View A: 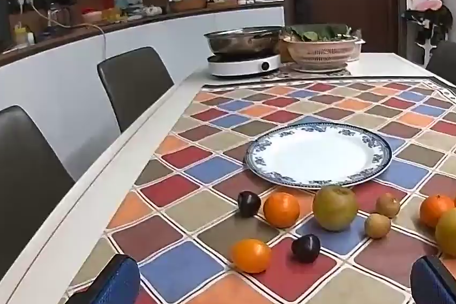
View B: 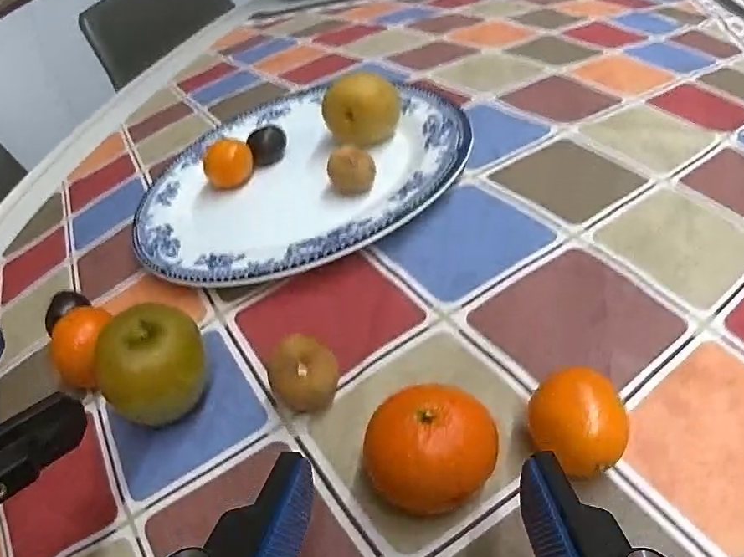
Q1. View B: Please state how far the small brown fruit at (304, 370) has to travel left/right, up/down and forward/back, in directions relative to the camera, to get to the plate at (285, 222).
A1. Left 32mm, up 72mm and forward 94mm.

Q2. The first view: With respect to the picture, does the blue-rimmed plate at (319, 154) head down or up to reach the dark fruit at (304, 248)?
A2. Down.

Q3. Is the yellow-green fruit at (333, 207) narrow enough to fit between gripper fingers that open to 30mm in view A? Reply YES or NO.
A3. NO.

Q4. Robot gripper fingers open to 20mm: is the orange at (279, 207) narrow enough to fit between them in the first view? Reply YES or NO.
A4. NO.

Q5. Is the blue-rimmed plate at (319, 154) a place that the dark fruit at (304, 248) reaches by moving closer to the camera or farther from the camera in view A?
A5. Farther.

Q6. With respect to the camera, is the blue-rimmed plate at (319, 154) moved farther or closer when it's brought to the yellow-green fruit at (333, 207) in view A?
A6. Closer.

